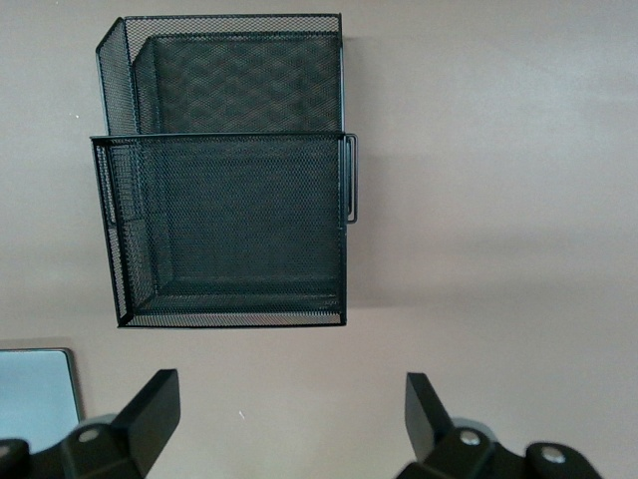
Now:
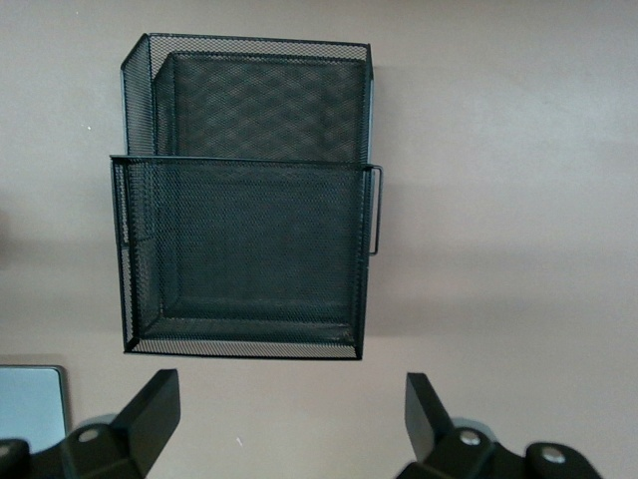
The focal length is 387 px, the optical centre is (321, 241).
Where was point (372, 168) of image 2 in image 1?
[345, 136]
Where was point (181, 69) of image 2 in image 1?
[163, 53]
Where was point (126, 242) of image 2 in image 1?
[113, 222]
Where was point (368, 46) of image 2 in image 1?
[339, 16]
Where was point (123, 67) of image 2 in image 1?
[98, 50]
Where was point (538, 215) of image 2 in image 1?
[525, 179]
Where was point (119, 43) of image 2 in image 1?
[99, 30]
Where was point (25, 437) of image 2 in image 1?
[40, 416]
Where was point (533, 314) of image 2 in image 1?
[525, 279]
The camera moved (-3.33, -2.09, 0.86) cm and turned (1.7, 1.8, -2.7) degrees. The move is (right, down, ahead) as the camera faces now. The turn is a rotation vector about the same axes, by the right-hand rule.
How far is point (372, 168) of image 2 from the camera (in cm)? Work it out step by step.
Match in image 1: (345, 136)
Lens distortion: small
Corrected for the turn = (345, 136) rotated by (-1.7, -1.8, 2.7) degrees = (337, 149)
Shift in x = 337 - 372 = -35 px
Pixels from centre = 337 - 321 = 16 px
Depth = (focal length × move right - pixels from centre × move ahead) / shift = (387 × (-3.33) - 16 × 0.86) / (-35) = (-1288.71 - 13.76) / (-35) = -1302.47 / (-35) = 37.2 cm
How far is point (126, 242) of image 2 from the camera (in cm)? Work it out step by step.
Match in image 1: (113, 222)
Lens distortion: small
Corrected for the turn = (113, 222) rotated by (-1.7, -1.8, 2.7) degrees = (98, 223)
Shift in x = 98 - 126 = -28 px
Pixels from centre = 98 - 321 = -223 px
Depth = (focal length × move right - pixels from centre × move ahead) / shift = (387 × (-3.33) - (-223) × 0.86) / (-28) = (-1288.71 - (-191.78)) / (-28) = -1096.93 / (-28) = 39.2 cm
